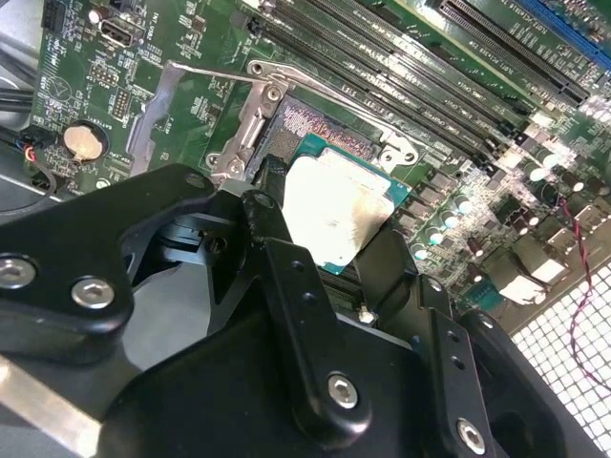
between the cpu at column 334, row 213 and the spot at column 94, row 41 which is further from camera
the spot at column 94, row 41
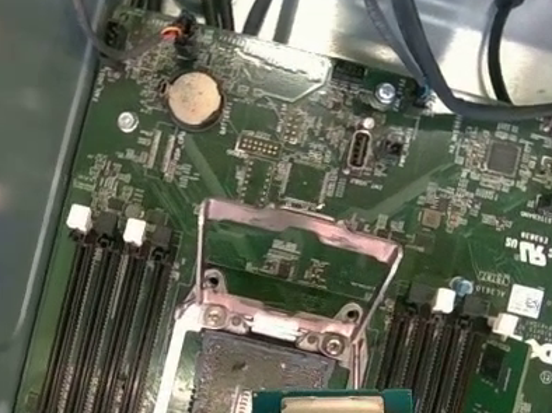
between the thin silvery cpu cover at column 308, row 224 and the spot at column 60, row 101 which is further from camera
the spot at column 60, row 101
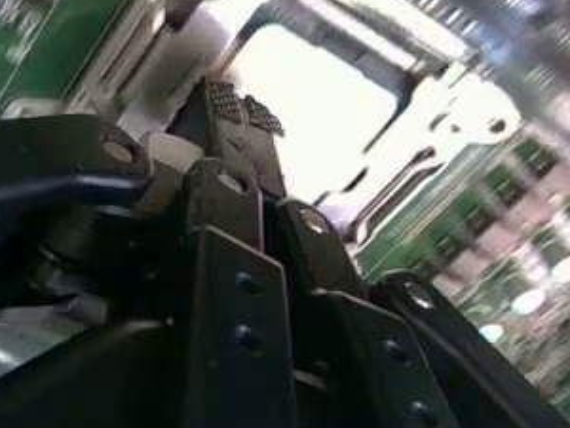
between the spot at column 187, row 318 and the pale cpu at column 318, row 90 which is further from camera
the pale cpu at column 318, row 90
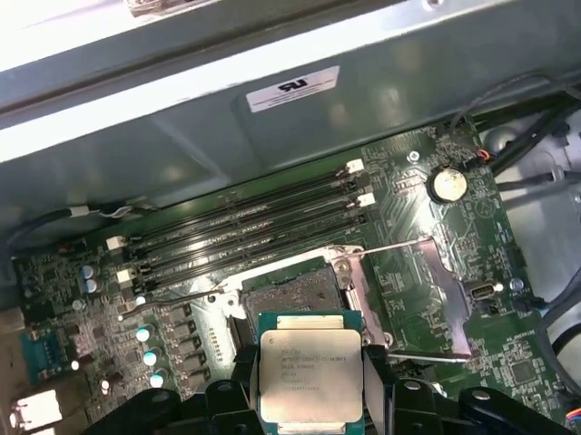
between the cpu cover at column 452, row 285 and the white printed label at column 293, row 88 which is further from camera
the cpu cover
